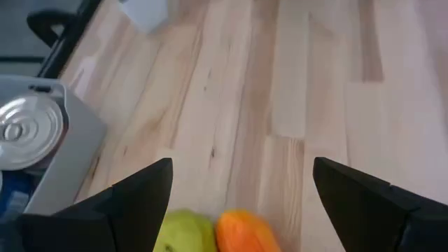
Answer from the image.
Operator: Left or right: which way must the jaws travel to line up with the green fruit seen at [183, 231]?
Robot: left
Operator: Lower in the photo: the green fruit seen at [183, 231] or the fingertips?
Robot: the green fruit seen at [183, 231]
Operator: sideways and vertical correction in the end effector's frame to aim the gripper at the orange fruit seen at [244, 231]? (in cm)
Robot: right by 0.5 cm and down by 8.8 cm
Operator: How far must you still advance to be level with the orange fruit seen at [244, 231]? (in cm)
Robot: 5.0 cm
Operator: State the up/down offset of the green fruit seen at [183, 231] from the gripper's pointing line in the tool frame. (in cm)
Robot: down by 8.6 cm
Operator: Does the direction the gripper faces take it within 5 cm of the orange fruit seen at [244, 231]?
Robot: nope
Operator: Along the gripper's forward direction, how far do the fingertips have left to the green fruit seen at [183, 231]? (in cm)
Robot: 4.7 cm
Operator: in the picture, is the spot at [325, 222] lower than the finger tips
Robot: yep
